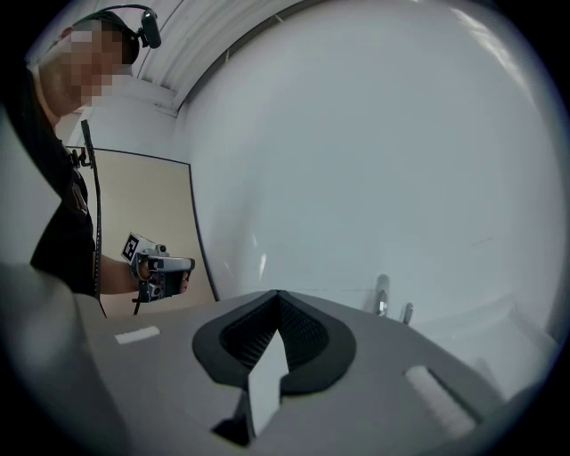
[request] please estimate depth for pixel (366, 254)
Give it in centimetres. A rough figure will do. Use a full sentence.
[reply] Pixel (366, 254) is at a depth of 33cm.
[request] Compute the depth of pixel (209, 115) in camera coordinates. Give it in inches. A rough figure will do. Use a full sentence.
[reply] The camera sees pixel (209, 115) at a depth of 30in.
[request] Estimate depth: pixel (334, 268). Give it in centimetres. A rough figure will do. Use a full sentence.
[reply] In this image, the depth of pixel (334, 268) is roughly 37cm.
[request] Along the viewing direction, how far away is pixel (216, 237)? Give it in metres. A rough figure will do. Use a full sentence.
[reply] Relative to the camera, pixel (216, 237) sits at a depth of 0.68m.
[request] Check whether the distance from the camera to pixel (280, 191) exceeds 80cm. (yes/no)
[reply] no
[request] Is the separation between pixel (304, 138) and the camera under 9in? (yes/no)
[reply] no
